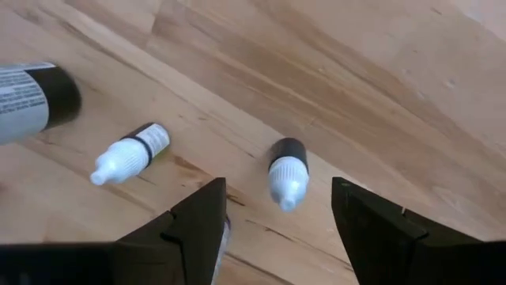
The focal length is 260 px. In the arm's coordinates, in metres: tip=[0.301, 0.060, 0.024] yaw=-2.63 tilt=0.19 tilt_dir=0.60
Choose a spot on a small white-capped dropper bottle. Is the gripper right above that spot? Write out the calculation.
Small white-capped dropper bottle: pixel (285, 172)
Going straight down, the gripper lands at: (281, 186)
Offset right in the picture ≈ 0.002 m
Offset up in the picture ≈ 0.007 m
Picture right, in the arm's axes = (cos(yaw), sin(yaw)) = (cos(-2.63), sin(-2.63)) = (-0.872, -0.490)
Picture up, in the arm's axes = (-sin(yaw), cos(yaw)) = (0.490, -0.872)
Move = offset right × picture right + offset up × picture up = 0.002 × (-0.872, -0.490) + 0.007 × (0.490, -0.872) = (0.002, -0.007) m
Goal = tip + move = (0.301, 0.060) + (0.002, -0.007) = (0.303, 0.053) m
Length of the move = √(0.002² + (-0.007)²) = 0.007 m
Lined up (within 0.02 m)? 0.007 < 0.02, so yes
